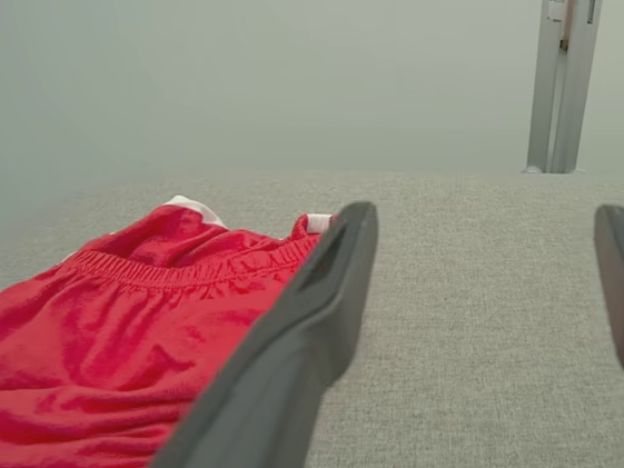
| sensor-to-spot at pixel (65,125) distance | 88 cm |
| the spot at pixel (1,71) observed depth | 85 cm |
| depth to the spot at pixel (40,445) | 24 cm |
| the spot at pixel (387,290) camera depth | 33 cm |
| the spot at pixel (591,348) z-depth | 27 cm |
